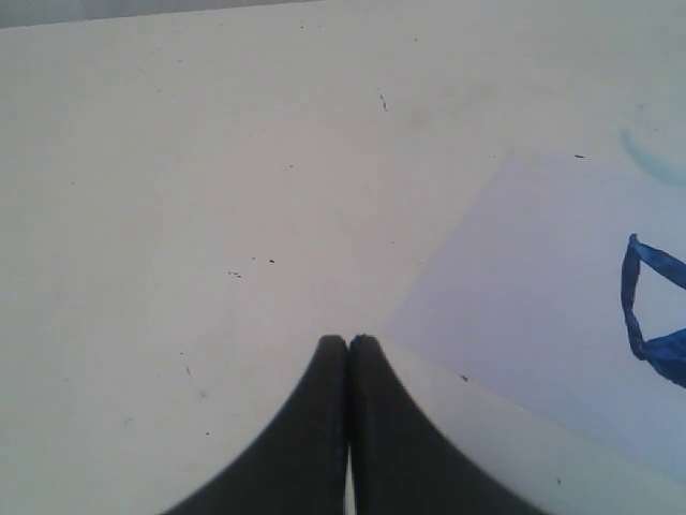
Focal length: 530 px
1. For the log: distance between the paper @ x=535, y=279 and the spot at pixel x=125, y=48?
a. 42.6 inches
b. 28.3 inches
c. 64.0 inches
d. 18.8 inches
d
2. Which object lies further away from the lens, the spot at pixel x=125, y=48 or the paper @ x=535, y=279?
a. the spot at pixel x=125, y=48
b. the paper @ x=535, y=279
a
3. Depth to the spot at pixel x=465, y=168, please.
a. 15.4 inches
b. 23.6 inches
a
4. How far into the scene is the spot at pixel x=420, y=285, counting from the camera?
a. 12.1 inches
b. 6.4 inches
a
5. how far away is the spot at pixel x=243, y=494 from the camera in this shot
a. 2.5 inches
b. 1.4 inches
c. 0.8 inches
a
